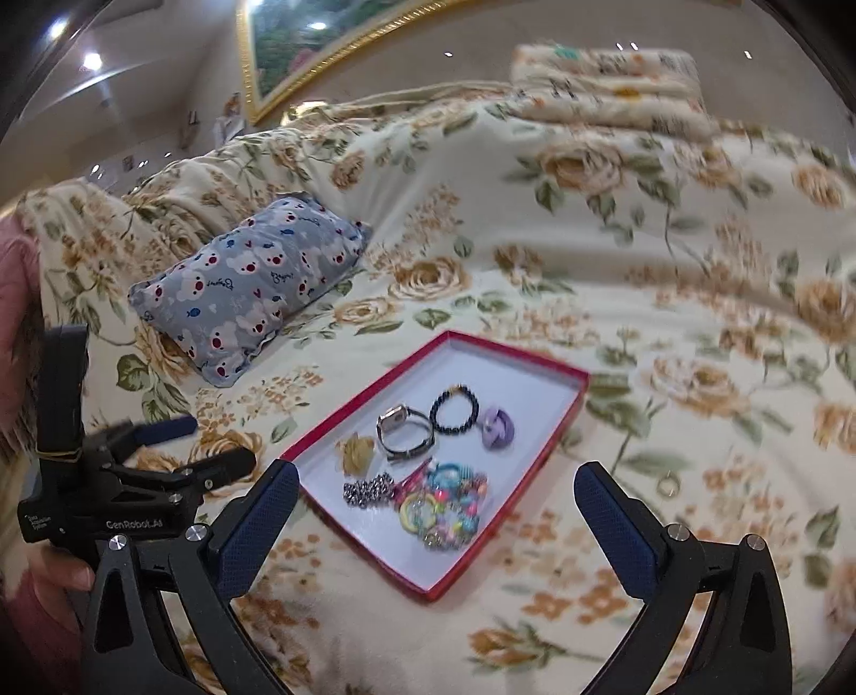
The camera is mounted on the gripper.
(1) Okay, so there's the yellow flower clip located at 357,454. Is the blue patterned pillow located at 251,283 farther from the camera than that, or closer?
[A] closer
[B] farther
Solution: B
(2) Which vertical direction in the image is the blue patterned pillow located at 251,283 from the watch located at 402,432? Pick up or down.
[A] up
[B] down
Solution: A
(3) Image-space vertical direction needed to move the purple bow located at 498,426 onto the blue patterned pillow located at 251,283: up or down?
[A] down
[B] up
Solution: B
